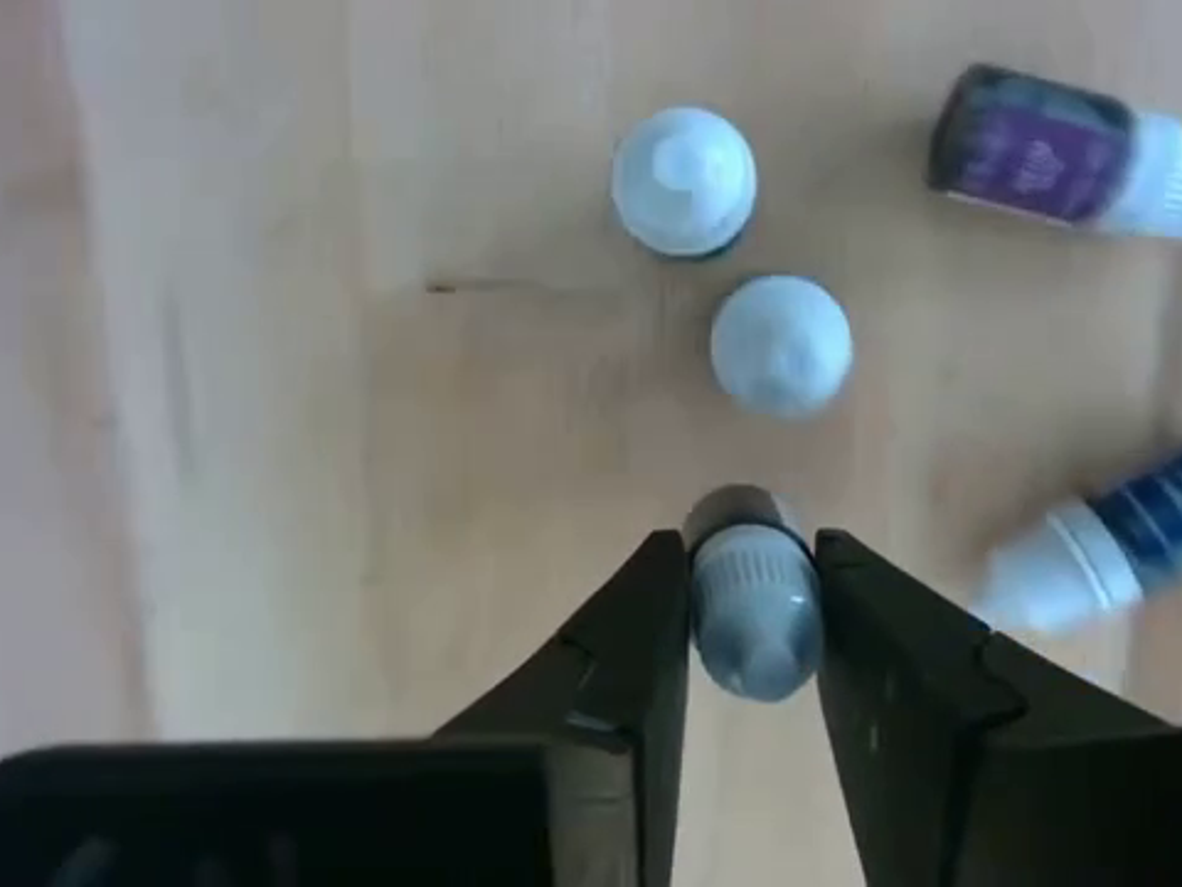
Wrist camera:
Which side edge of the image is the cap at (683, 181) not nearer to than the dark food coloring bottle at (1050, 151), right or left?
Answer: right
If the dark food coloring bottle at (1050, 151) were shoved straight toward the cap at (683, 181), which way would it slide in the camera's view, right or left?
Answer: left
